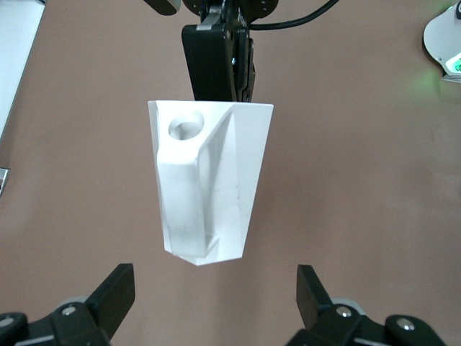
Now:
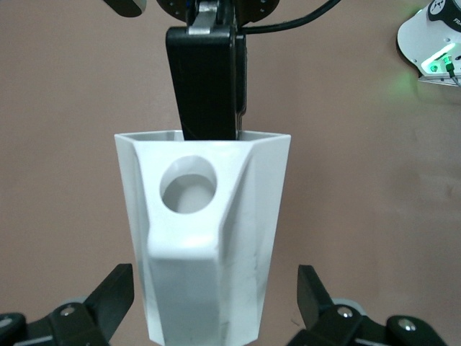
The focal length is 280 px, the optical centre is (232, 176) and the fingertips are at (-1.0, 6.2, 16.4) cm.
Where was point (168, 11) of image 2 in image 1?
[194, 11]
